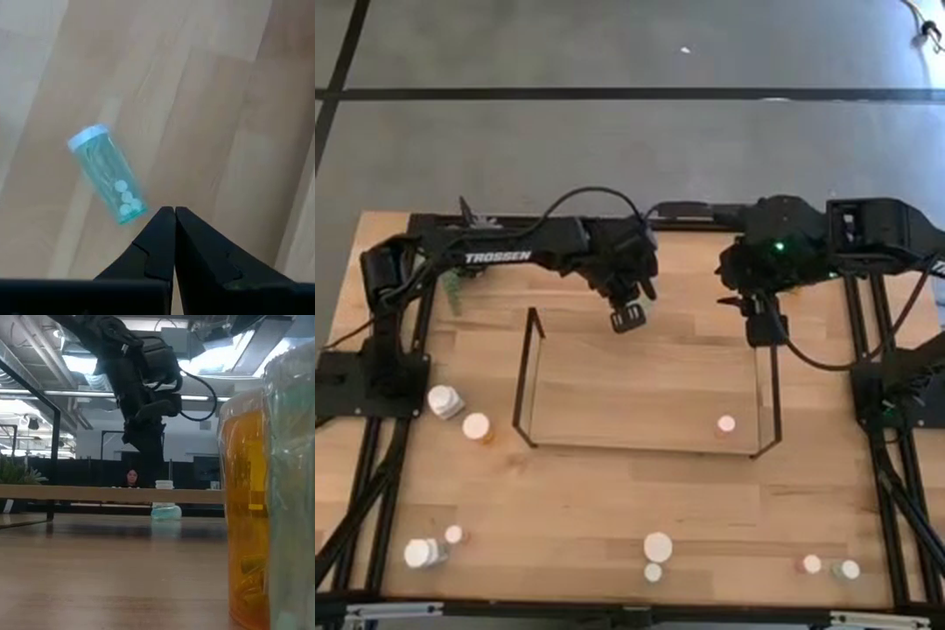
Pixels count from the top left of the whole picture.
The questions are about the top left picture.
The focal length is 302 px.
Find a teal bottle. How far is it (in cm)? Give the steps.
Pixel: (109, 174)
Opposite edges: (83, 129), (134, 218)
Apparent size = √((134 - 83)² + (218 - 129)²) = 103 px
True size ≈ 6.6 cm
Distance = focal length · true size / apparent size = 302 · 6.6 / 103 = 19.4 cm
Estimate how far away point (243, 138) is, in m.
0.208
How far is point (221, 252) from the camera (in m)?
0.070
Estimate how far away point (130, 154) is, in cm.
20.6
